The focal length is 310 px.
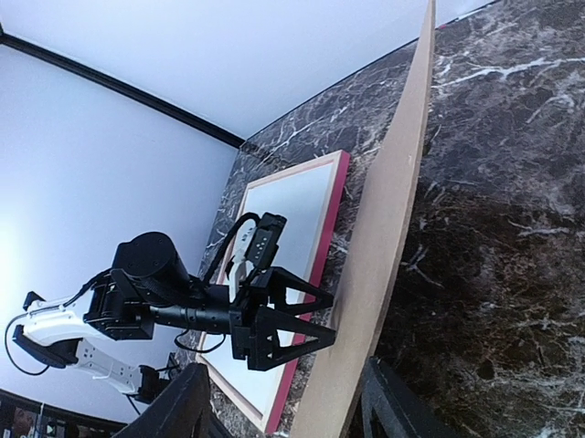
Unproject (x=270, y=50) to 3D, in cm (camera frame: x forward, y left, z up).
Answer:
(59.5, 3.0, 35.7)

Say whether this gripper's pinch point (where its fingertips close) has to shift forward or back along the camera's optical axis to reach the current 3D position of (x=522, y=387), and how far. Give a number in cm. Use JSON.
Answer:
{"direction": "forward", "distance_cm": 7.5}

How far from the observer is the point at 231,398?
0.474 m

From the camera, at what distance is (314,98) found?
0.660m

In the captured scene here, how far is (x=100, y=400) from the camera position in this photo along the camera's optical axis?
28.34 inches

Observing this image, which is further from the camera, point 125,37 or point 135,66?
point 135,66

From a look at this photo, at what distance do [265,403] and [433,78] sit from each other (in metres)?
0.527

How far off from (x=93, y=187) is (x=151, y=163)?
0.634ft

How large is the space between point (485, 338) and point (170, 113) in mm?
983

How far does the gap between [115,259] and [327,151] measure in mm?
389

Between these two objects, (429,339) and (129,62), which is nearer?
(429,339)

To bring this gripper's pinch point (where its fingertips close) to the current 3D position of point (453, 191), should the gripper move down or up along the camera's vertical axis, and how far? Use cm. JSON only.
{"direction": "up", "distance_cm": 8.2}

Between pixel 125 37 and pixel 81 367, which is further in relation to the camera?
pixel 125 37

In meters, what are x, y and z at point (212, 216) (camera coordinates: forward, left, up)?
(0.983, 0.229, 0.010)

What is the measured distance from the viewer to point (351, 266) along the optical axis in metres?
0.319

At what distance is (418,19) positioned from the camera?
16.11 inches

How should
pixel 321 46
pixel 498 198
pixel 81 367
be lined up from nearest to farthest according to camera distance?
pixel 498 198 < pixel 81 367 < pixel 321 46

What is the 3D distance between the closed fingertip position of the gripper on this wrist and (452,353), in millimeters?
216

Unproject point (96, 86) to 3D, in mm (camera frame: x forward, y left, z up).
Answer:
(804, 593, 421)

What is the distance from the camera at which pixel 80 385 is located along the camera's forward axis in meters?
0.698

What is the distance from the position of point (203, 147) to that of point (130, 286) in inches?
30.39

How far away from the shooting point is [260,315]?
27.3 cm

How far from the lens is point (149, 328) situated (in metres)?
0.322

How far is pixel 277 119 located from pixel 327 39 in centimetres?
35.0

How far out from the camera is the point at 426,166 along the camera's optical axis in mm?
340

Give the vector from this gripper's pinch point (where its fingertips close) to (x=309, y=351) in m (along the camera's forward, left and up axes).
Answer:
(0.195, -0.024, -0.078)

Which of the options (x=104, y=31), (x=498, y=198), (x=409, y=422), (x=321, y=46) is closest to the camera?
(x=409, y=422)
